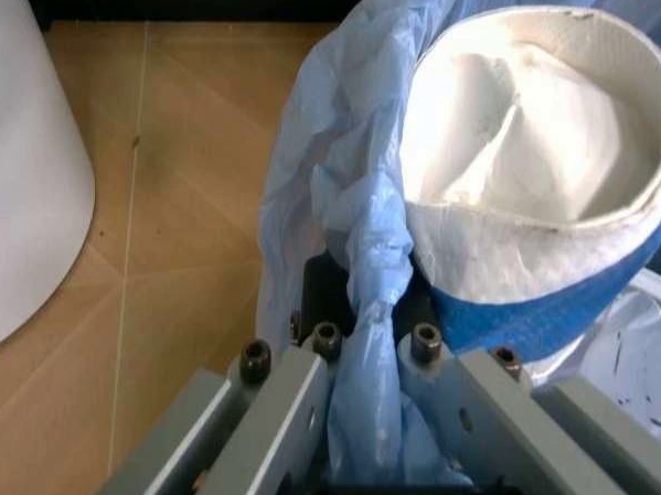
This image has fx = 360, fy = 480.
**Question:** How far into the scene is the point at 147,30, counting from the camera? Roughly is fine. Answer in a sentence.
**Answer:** Along the camera's viewing axis, the point at 147,30 is 69 cm out.

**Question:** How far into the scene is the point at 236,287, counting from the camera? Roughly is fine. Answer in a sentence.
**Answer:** Along the camera's viewing axis, the point at 236,287 is 49 cm out.

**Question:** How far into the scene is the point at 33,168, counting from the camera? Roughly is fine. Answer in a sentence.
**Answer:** Along the camera's viewing axis, the point at 33,168 is 38 cm out.

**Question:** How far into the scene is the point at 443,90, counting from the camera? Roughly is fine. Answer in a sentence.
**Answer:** Along the camera's viewing axis, the point at 443,90 is 16 cm out.

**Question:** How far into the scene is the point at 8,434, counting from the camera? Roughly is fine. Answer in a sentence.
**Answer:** Along the camera's viewing axis, the point at 8,434 is 38 cm out.

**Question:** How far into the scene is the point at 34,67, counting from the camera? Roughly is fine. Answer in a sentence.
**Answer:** Along the camera's viewing axis, the point at 34,67 is 37 cm out.

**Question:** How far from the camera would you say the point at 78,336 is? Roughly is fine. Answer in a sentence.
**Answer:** The camera sees the point at 78,336 at a depth of 43 cm.

